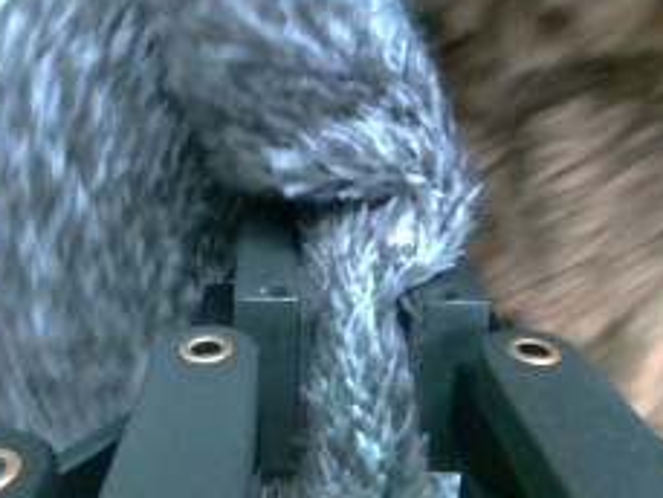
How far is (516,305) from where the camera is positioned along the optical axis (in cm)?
15.5

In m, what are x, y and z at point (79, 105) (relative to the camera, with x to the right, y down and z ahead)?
(-0.049, -0.028, 0.120)

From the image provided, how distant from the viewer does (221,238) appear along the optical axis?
0.430ft

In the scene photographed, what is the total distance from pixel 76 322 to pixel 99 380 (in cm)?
1.3

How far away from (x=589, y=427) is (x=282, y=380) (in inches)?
1.52

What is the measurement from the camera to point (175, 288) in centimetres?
12.8

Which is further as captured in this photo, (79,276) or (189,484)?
(79,276)

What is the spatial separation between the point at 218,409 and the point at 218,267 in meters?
0.068

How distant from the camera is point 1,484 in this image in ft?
0.185

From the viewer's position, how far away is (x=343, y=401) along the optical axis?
0.280ft

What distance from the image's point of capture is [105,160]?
4.81 inches

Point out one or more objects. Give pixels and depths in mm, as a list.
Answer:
- grey knitted scarf (348, 398): 85 mm

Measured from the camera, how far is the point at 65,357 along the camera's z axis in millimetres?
119

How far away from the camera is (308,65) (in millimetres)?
95

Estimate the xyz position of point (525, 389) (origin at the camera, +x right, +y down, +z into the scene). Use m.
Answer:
(0.022, 0.016, 0.071)

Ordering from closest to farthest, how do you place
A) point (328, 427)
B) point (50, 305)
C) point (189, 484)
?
1. point (189, 484)
2. point (328, 427)
3. point (50, 305)

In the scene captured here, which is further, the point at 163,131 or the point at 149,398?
the point at 163,131
